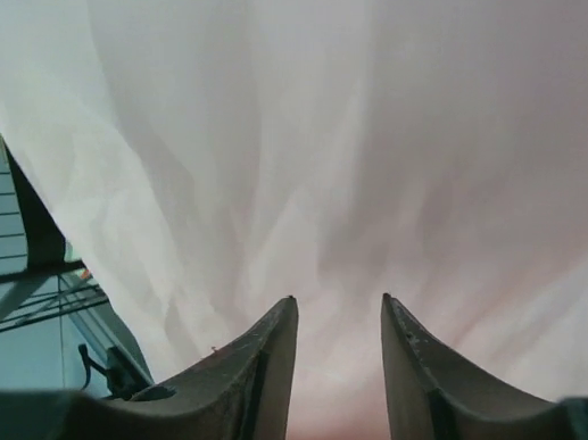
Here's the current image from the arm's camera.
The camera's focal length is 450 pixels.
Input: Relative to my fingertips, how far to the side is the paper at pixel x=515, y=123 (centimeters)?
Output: 7.5 cm right.
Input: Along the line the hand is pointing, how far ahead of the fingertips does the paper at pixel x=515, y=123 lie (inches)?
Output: About 3.2 in.
